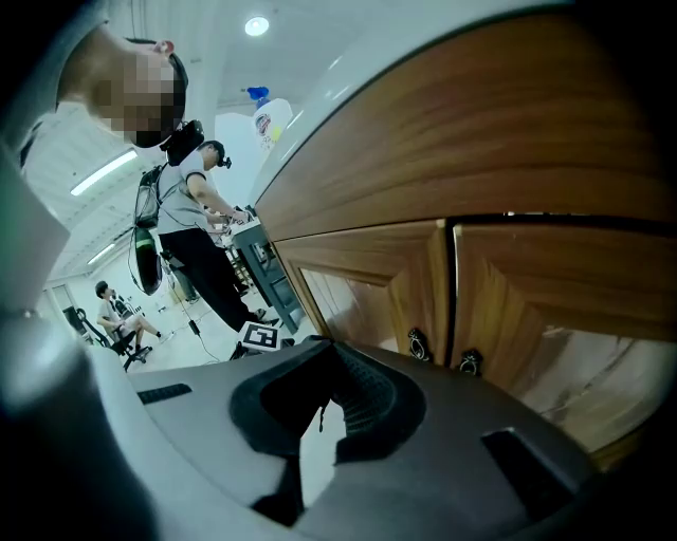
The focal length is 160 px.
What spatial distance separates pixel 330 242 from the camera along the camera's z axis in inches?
5.57

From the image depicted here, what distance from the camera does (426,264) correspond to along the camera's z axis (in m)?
0.080

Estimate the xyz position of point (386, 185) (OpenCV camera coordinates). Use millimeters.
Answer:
(27, -41, 76)

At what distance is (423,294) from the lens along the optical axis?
9.1 centimetres

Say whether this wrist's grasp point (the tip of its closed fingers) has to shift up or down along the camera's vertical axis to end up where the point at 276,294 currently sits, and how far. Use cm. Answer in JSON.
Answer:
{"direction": "down", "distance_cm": 14.1}

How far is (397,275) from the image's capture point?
10.0 centimetres

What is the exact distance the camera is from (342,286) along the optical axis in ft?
0.574

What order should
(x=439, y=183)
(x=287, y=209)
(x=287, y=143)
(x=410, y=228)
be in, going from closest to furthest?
(x=439, y=183) → (x=410, y=228) → (x=287, y=143) → (x=287, y=209)

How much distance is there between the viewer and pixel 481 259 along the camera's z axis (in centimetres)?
5.6

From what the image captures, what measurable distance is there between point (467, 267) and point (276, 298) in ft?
3.457

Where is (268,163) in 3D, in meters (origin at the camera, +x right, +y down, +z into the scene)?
(-0.075, -0.114, 0.153)

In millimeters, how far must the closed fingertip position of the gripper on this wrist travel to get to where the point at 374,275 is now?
60

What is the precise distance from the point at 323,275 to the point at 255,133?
0.958 feet

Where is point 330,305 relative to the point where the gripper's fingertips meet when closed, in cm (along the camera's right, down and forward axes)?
(0.0, 0.9, 12.9)

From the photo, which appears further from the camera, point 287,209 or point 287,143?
point 287,209

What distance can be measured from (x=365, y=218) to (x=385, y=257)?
0.093ft

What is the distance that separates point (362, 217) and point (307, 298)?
0.734 ft

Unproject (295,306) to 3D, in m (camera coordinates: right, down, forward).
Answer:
(-0.273, 0.292, 1.069)

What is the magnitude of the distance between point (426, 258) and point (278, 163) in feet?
0.508

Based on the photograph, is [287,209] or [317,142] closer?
[317,142]

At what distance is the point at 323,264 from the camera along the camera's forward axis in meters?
0.175

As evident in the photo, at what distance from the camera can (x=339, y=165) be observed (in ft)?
0.299

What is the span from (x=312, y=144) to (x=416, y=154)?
0.243 feet

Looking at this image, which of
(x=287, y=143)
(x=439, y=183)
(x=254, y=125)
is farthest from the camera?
(x=254, y=125)

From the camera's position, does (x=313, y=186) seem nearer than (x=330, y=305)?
Yes

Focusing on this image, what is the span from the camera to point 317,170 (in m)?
0.107

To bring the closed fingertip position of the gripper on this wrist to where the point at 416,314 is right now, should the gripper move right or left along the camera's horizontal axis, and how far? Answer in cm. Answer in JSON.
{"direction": "right", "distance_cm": 6.4}
